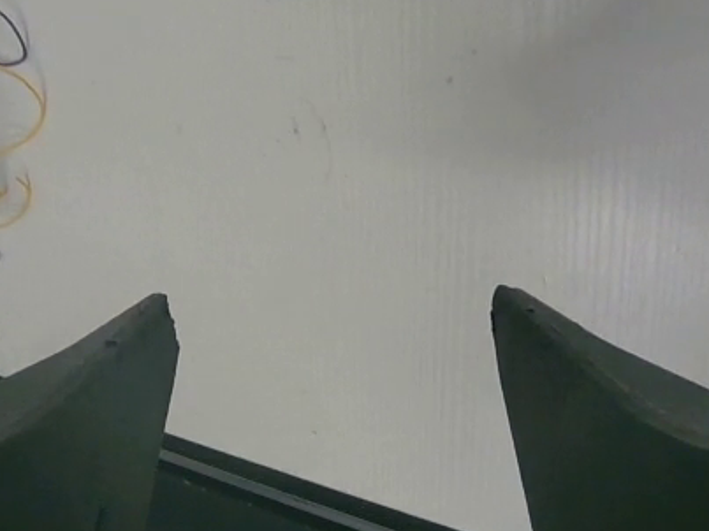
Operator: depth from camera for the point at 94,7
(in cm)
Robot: 37.1 cm.
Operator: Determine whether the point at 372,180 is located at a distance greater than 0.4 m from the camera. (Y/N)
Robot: N.
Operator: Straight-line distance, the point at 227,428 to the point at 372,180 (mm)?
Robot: 219 mm.
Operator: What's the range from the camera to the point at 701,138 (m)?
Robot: 0.263 m.
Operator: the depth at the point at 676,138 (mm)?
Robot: 267 mm.
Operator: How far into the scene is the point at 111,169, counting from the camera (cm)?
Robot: 41.6 cm.
